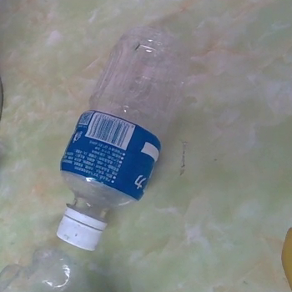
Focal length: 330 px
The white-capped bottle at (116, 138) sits 12.3 cm from the gripper's fingertips.
